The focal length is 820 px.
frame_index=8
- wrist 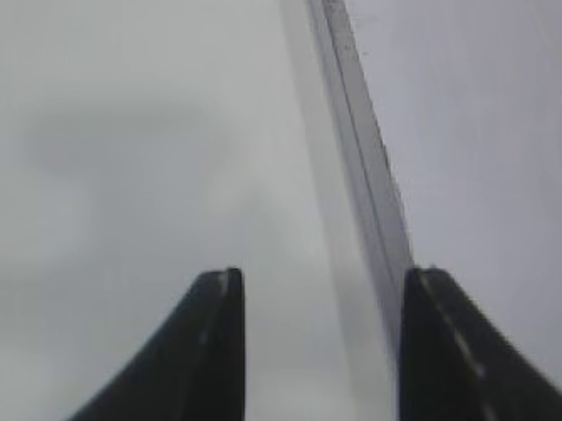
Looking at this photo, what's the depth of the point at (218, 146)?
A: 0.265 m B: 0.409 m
B
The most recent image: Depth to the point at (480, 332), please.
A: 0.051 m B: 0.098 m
B
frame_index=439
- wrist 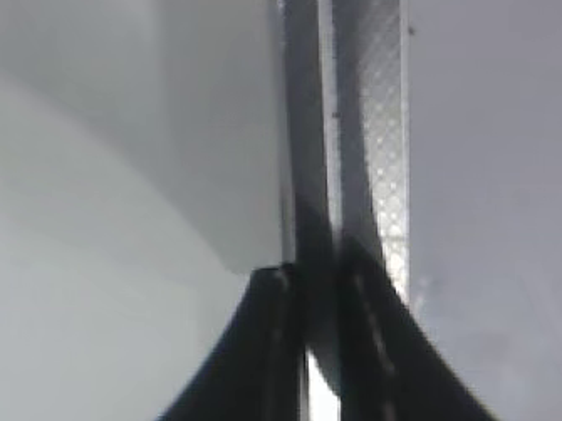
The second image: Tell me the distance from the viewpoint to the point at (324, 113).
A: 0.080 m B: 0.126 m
B
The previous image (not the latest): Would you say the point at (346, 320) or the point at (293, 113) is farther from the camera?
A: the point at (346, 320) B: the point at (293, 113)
B
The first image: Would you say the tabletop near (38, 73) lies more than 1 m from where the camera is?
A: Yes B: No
B
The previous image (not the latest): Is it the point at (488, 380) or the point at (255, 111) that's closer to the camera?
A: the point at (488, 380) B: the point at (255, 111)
A
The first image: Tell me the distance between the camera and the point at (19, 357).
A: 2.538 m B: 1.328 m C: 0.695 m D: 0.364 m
D
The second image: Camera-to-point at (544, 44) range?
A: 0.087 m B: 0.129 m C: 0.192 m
B
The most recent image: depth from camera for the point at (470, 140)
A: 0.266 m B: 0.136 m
B
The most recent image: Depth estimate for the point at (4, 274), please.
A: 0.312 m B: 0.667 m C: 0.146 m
C
